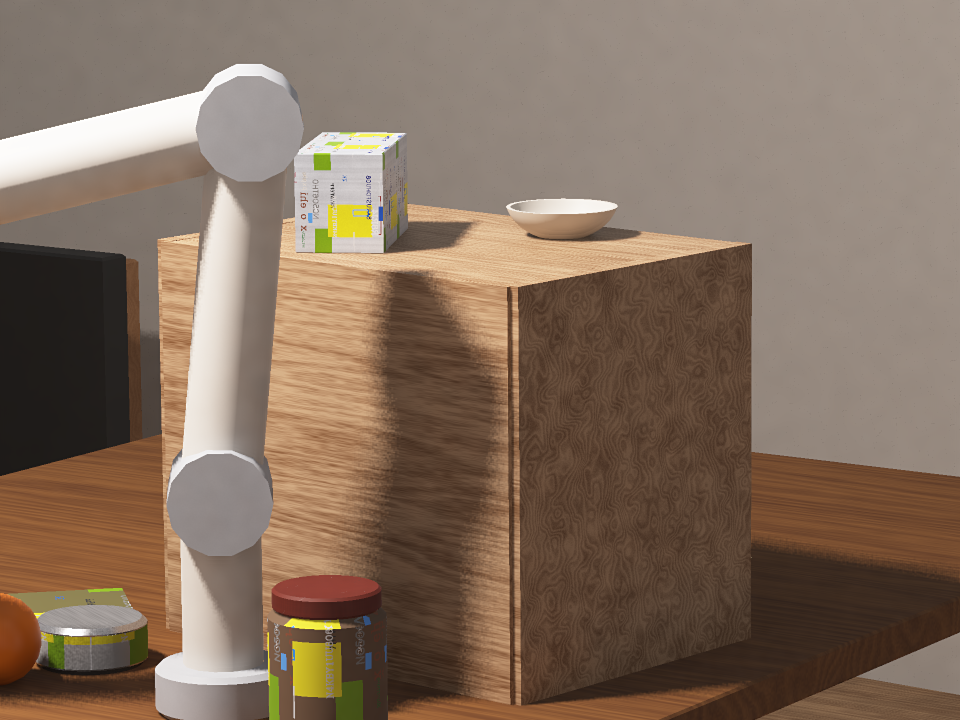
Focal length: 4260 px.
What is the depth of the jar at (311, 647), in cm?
288.8
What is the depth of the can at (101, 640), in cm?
317.5
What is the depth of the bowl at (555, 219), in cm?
321.7
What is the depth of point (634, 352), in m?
3.094
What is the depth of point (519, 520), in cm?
302.0
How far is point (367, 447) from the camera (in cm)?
310.6
